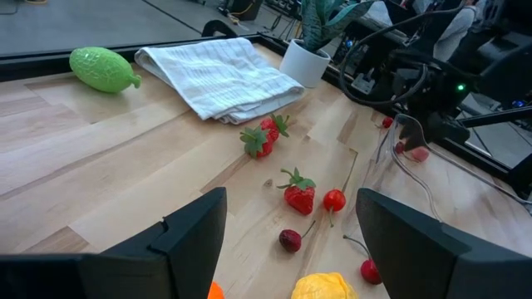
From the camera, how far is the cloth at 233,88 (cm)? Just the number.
40.3

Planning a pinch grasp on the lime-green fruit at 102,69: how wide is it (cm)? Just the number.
4.7

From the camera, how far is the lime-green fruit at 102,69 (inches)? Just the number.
11.5

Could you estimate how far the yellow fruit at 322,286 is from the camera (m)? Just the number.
0.191

